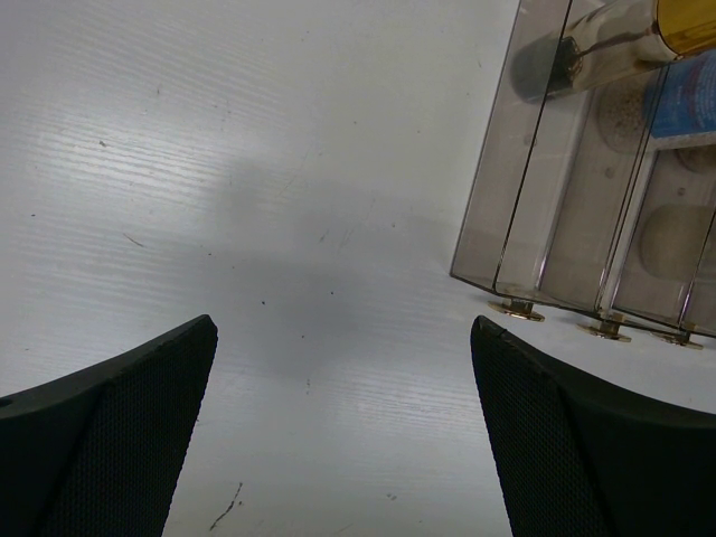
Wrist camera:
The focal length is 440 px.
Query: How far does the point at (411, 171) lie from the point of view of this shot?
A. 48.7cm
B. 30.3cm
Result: B
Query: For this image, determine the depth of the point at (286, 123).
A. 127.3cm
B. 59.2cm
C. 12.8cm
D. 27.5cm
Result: D
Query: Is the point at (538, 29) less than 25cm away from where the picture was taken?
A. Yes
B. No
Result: B
